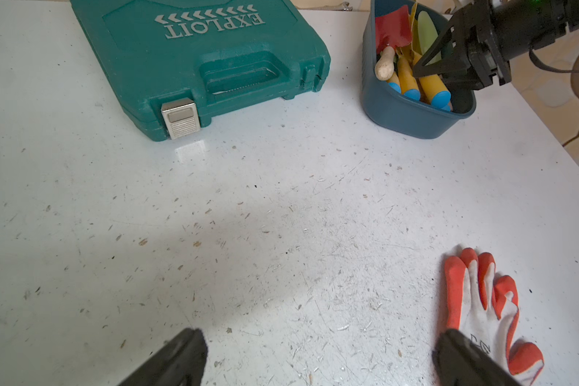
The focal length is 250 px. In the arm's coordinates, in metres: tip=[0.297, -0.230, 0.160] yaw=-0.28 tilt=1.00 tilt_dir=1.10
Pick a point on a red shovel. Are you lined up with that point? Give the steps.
Red shovel: at (394, 33)
Spot straight below the gripper: (272, 344)
Gap right in the image ~ 0.140 m
Gap up in the image ~ 0.397 m
Image right, in the arm's axes = (cos(yaw), sin(yaw)) = (cos(-0.28), sin(-0.28)) = (0.961, -0.276)
Image up, in the arm's axes = (-sin(yaw), cos(yaw)) = (0.276, 0.961)
Move = gap right * image right + gap up * image up = 0.140 * (0.961, -0.276) + 0.397 * (0.276, 0.961) = (0.244, 0.343) m
Target = tip + move = (0.297, -0.230) + (0.244, 0.343) = (0.541, 0.113) m
Distance to move = sqrt(0.244**2 + 0.343**2) = 0.421 m
Lined up (within 0.02 m)? 0.421 >= 0.02, so no
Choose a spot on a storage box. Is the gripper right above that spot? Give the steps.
Storage box: at (201, 49)
Spot straight below the gripper: (272, 344)
Gap right in the image ~ -0.109 m
Gap up in the image ~ 0.261 m
Image right, in the arm's axes = (cos(yaw), sin(yaw)) = (cos(-0.28), sin(-0.28)) = (0.961, -0.276)
Image up, in the arm's axes = (-sin(yaw), cos(yaw)) = (0.276, 0.961)
Move = gap right * image right + gap up * image up = -0.109 * (0.961, -0.276) + 0.261 * (0.276, 0.961) = (-0.033, 0.281) m
Target = tip + move = (0.297, -0.230) + (-0.033, 0.281) = (0.264, 0.051) m
Distance to move = sqrt((-0.033)**2 + 0.281**2) = 0.283 m
Lined up (within 0.02 m)? 0.283 >= 0.02, so no
